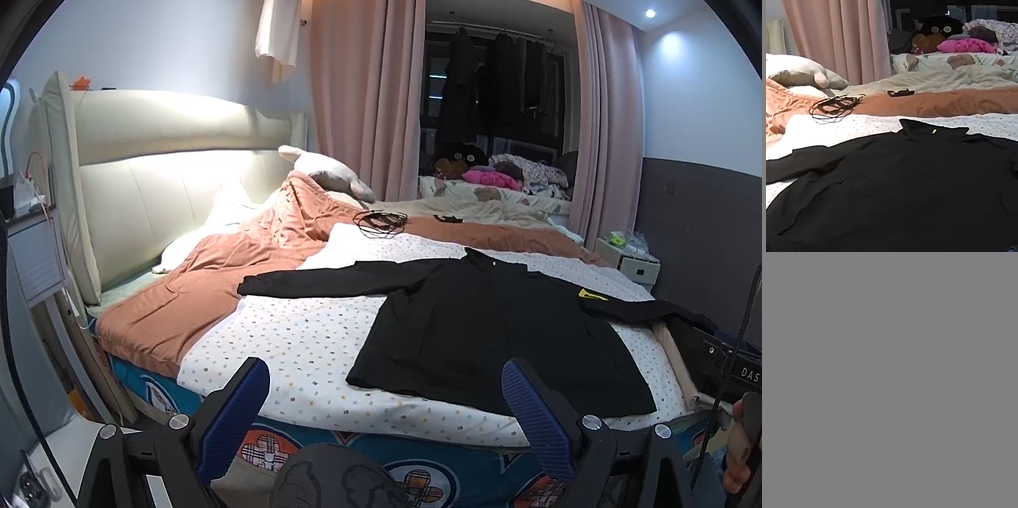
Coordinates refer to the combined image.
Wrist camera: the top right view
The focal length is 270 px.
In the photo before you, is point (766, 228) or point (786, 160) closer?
point (766, 228)

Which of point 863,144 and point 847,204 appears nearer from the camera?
point 847,204

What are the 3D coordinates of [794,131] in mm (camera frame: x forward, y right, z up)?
(1141, -422, -16)

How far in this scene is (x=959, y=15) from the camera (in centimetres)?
271.5

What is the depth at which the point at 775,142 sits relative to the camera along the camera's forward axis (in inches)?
43.18

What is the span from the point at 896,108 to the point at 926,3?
140.3 centimetres

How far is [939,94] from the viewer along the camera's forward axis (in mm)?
1185

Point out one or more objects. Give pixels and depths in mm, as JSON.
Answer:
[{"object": "black jacket", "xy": [908, 216], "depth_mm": 494}]

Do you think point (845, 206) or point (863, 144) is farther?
point (863, 144)

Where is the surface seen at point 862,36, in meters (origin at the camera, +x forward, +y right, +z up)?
(1.933, -0.213, 0.658)

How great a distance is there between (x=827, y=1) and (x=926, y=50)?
2.935 feet

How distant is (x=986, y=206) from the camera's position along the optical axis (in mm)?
492

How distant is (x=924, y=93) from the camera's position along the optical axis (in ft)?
4.078

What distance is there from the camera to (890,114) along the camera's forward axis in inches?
45.90

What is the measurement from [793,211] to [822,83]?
1070mm

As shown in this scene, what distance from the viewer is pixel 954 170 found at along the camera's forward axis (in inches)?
25.81

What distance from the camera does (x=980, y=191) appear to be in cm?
54.8

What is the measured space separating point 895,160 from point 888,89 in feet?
2.904
